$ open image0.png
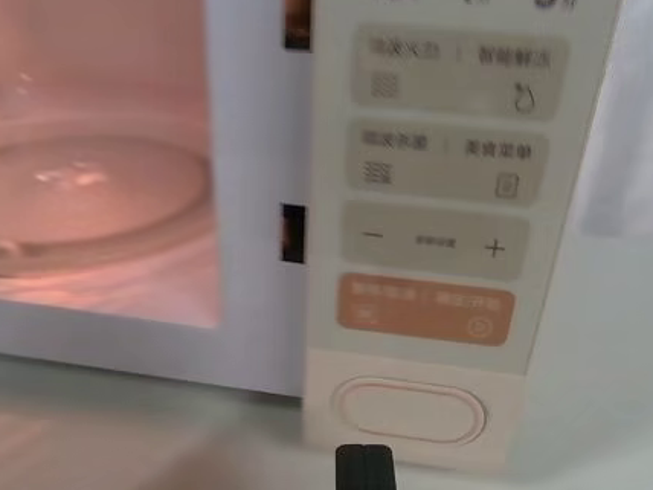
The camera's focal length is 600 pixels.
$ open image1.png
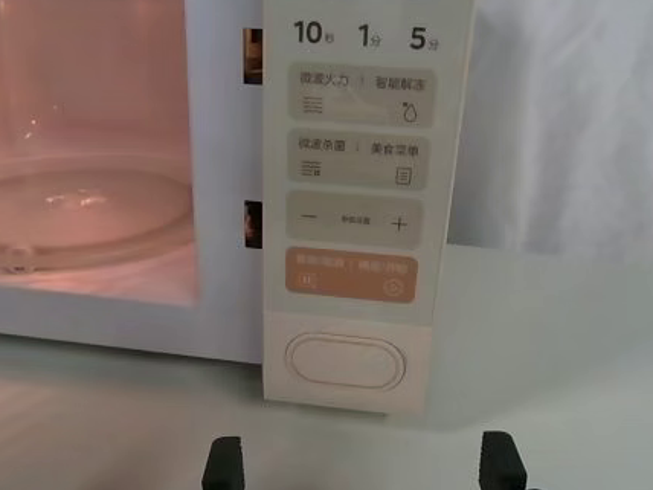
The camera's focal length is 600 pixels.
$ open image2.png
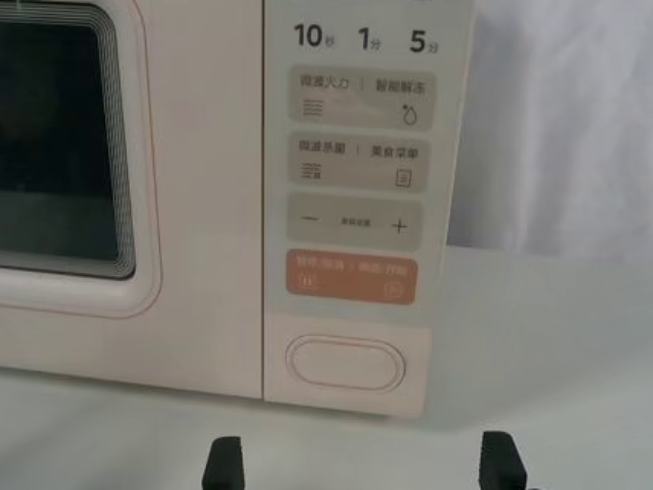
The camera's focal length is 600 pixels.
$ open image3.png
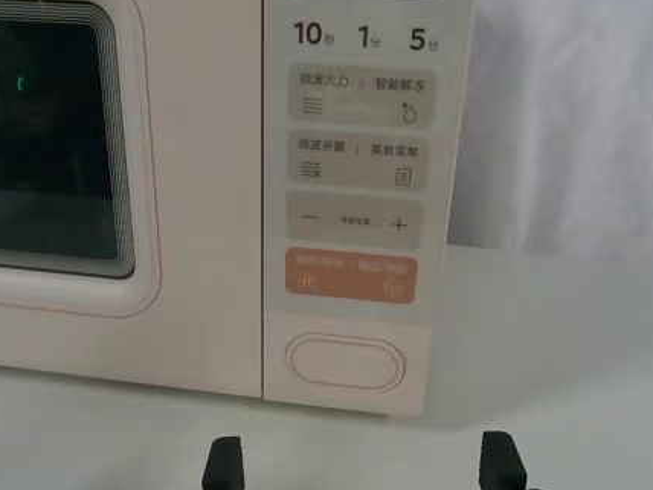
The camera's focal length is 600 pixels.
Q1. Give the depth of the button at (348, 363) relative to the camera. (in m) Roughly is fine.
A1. Its depth is about 0.29 m.

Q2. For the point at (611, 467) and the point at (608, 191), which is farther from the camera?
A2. the point at (608, 191)

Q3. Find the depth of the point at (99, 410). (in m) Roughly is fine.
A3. Its depth is about 0.31 m.

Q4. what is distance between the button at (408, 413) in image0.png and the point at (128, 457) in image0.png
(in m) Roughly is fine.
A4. It's about 0.12 m.

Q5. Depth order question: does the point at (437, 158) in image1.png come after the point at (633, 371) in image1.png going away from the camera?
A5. no

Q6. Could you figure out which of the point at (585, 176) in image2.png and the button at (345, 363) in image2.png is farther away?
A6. The point at (585, 176) in image2.png is the farther one.

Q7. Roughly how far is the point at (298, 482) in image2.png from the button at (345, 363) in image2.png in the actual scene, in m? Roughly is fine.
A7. Around 0.06 m.

